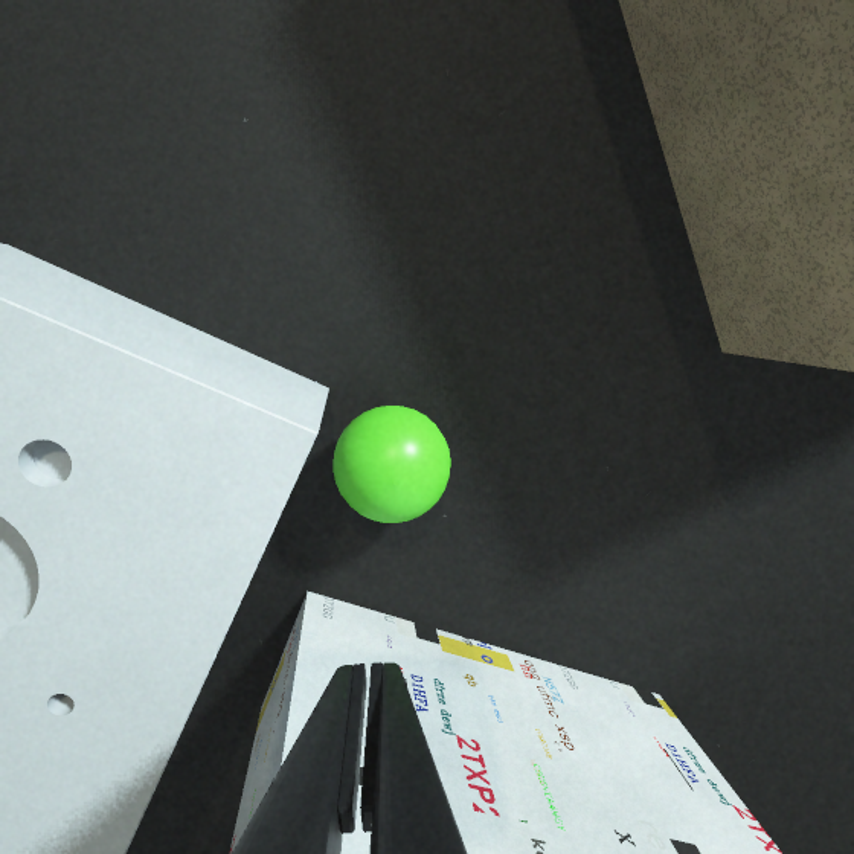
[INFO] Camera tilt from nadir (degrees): 15
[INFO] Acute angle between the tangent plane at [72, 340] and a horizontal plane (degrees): 1
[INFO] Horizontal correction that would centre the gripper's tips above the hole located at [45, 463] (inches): 3
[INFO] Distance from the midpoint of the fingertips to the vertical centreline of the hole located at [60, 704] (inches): 3
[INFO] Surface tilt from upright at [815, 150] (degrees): 0
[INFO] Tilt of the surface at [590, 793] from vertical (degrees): 0
